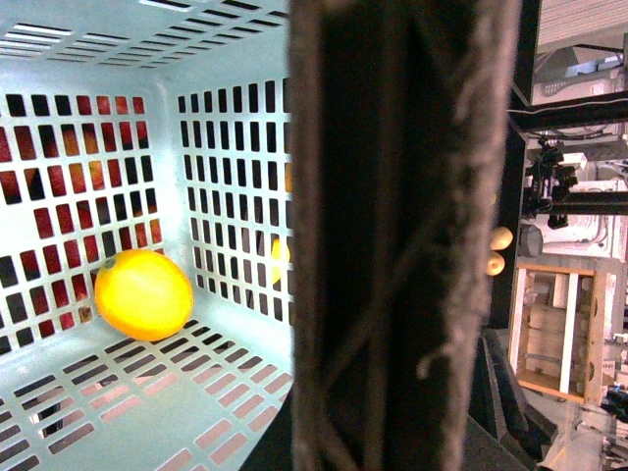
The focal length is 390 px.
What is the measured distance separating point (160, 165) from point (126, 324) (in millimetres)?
128

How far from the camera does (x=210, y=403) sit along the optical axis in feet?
0.861

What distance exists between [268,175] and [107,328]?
0.600ft

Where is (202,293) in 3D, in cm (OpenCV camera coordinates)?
(-10.1, 4.8, 35.7)

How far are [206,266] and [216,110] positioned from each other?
0.134m

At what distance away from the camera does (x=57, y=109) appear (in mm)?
255

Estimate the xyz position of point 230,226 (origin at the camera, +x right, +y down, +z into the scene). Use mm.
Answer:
(-87, -15, 409)

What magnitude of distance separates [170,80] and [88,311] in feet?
0.631

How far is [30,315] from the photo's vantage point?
27.4 centimetres

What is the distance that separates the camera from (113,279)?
27.9cm

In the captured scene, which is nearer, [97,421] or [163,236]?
[97,421]

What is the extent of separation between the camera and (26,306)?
27.0cm

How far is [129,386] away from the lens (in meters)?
0.273

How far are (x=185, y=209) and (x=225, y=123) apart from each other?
0.331 ft

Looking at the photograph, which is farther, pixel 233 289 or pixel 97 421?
pixel 233 289

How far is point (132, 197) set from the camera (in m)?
0.310

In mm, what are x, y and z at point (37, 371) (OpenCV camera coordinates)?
(-196, 93, 276)

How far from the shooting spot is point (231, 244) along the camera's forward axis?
0.319 metres

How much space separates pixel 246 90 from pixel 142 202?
0.121 metres

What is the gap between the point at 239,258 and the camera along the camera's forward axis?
32.0 cm
